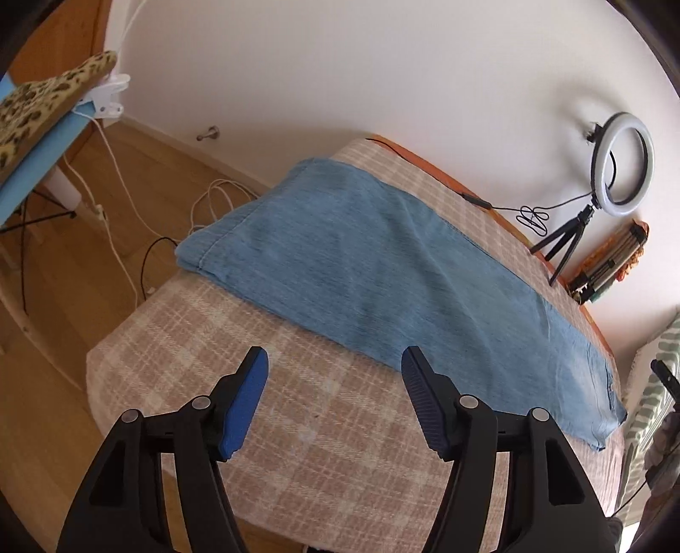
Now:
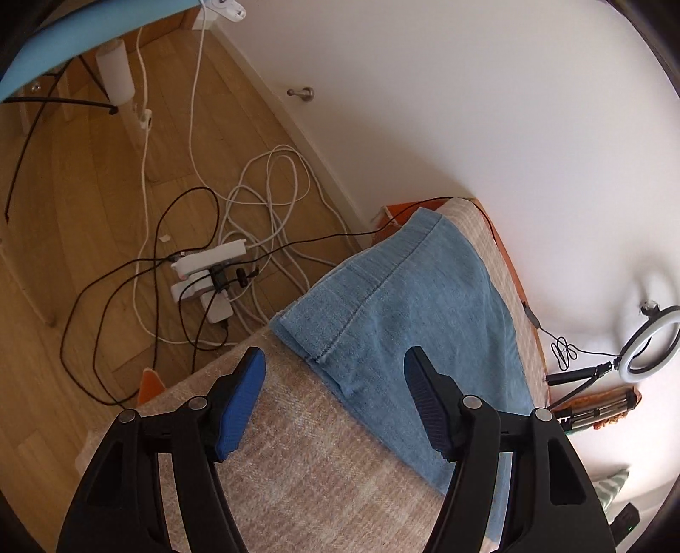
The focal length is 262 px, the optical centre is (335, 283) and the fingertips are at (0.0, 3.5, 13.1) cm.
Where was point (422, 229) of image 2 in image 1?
[292, 175]
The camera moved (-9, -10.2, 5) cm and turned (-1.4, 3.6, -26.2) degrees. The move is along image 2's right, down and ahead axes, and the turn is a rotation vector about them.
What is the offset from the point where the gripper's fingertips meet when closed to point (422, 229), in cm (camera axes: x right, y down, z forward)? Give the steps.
Same point in image 1: (292, 175)
Lens distortion: small
With the camera's turn undone = (292, 175) rotated by (1.4, -3.6, 26.2) degrees = (330, 155)
Disparity in x = 330 − 422 = -92 px
Pixels from centre = 330 − 335 = -5 px
Depth = (focal length × move right − pixels from centre × move ahead) ÷ disparity = (262 × (-9) − (-5) × 5) ÷ (-92) = (-2358 − (-25)) ÷ (-92) = -2333 ÷ (-92) = 25.4 cm
Right of the camera ≈ 8.9 cm
Down from the camera ≈ -5.5 cm
From the fingertips = (right, down, depth) − fingertips = (8.9, -5.5, 25.4) − (0.0, 3.5, 13.1) = (8.9, -9.0, 12.3) cm
Would closing now pinch that exact spot? no
